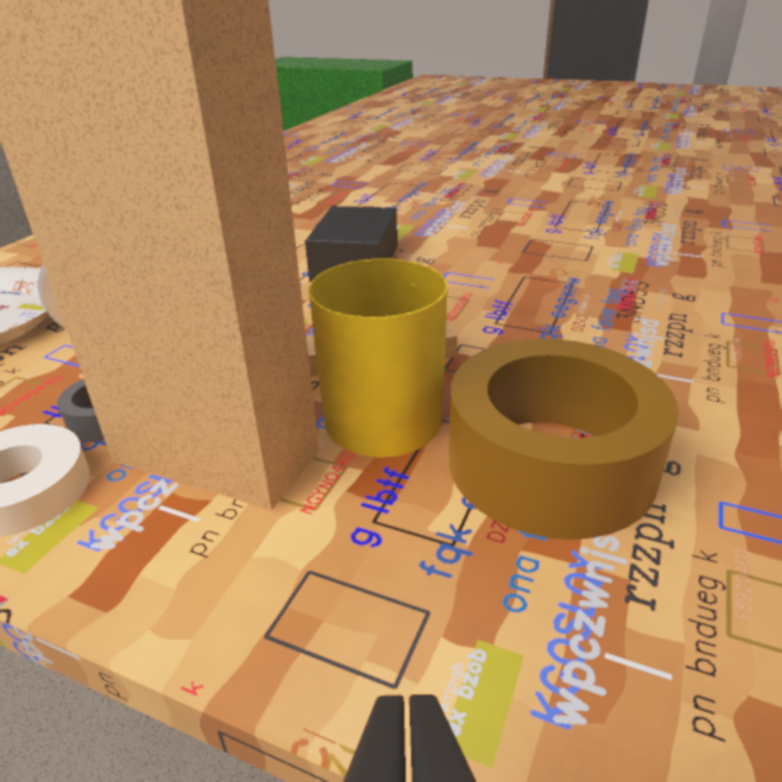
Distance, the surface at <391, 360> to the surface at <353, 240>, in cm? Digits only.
24.2
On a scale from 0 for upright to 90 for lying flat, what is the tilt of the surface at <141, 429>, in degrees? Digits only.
0
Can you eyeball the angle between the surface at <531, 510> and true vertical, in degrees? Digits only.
0
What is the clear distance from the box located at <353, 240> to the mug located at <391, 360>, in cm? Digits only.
14.2
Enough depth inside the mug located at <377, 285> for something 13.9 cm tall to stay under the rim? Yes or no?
no
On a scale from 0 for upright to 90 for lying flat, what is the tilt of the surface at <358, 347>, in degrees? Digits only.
0
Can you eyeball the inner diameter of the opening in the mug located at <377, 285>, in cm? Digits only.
7.3
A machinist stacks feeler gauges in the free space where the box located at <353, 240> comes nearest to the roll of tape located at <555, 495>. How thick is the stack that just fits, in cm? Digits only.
20.3
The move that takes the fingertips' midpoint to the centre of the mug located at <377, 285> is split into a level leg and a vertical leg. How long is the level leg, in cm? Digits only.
24.1
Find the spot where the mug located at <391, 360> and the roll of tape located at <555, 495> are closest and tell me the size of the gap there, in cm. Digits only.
1.0
